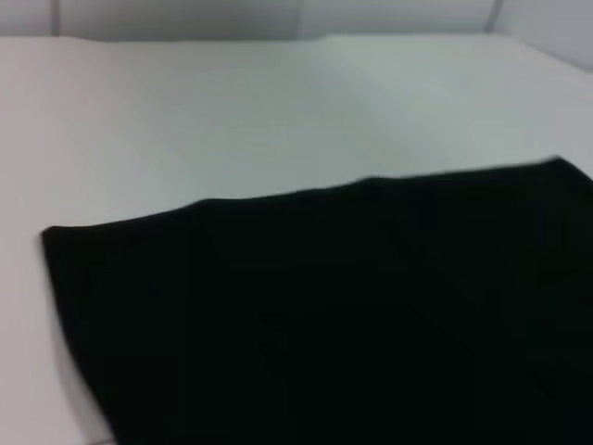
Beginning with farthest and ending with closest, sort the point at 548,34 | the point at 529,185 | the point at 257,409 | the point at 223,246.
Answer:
the point at 548,34, the point at 529,185, the point at 223,246, the point at 257,409

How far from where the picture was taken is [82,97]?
1.916ft

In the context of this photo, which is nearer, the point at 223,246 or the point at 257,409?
the point at 257,409

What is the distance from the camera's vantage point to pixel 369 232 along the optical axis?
1.508ft

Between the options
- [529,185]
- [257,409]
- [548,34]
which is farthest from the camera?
[548,34]

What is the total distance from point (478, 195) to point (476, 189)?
0.010 m

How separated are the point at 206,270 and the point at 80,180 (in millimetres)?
146

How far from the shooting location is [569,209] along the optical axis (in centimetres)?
53.8

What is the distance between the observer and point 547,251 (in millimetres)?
474

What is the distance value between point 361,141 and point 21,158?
12.75 inches

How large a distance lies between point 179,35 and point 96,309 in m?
0.555

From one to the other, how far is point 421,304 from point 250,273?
0.121m

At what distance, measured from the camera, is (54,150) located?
0.489m

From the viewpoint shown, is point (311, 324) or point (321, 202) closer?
point (311, 324)

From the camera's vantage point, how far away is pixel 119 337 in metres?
0.331

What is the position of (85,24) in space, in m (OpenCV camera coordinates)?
(-0.261, -0.256, 0.727)

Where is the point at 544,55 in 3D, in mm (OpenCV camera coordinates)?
(433, -290, 973)

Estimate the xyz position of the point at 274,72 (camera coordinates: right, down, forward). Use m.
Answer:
(-0.020, -0.196, 0.726)

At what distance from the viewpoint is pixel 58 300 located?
347 millimetres

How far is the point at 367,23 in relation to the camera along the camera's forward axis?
0.922 meters

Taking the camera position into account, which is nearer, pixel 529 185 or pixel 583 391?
pixel 583 391

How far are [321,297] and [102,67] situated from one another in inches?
16.84

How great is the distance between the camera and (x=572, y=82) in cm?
86.9
